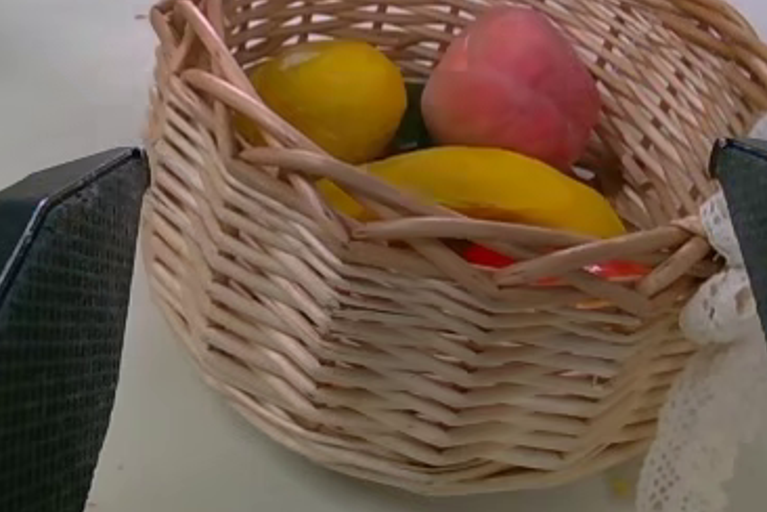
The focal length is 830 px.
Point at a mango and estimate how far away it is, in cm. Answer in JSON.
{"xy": [508, 87], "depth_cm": 30.2}
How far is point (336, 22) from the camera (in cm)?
32.3
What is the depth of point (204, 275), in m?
0.22
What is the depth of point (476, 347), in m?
0.18
